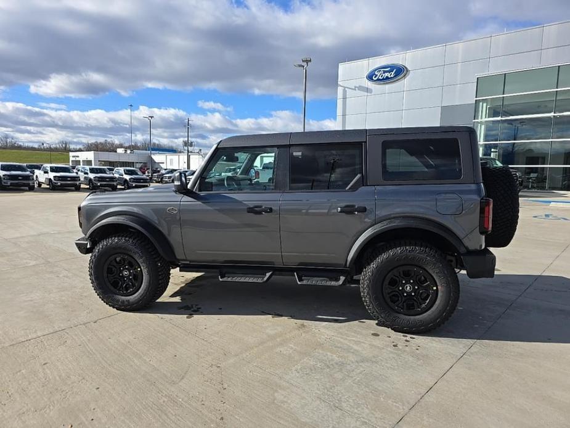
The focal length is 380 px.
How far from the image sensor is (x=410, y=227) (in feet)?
11.4

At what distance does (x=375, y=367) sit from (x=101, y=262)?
9.99ft

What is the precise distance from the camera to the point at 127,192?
4.46 meters

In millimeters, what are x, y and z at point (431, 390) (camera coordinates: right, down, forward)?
(1052, 1266, 2691)

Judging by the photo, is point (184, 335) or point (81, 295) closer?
point (184, 335)

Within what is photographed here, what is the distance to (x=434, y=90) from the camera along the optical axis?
25.2 metres

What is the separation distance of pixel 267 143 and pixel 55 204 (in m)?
15.2

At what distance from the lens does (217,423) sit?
235 cm

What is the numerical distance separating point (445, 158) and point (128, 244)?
334 centimetres

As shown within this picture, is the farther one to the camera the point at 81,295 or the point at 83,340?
the point at 81,295

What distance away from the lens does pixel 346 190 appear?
12.0 ft

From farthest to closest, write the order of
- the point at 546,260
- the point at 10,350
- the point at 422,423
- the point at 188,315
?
the point at 546,260, the point at 188,315, the point at 10,350, the point at 422,423

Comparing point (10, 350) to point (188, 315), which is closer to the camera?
point (10, 350)

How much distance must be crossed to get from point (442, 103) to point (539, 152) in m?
6.65

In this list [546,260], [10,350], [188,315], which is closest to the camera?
[10,350]

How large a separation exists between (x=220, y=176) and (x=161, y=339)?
68.2 inches

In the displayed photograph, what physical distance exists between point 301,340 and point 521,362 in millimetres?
1837

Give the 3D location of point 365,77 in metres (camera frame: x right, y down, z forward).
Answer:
(5.97, -10.17, 27.95)

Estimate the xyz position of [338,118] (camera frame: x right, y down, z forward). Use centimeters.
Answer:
(421, -752, 2947)

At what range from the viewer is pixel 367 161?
368cm

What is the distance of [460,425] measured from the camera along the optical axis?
2.33 metres

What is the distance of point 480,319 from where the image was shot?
3.93 meters

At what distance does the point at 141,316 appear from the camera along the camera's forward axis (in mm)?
4016
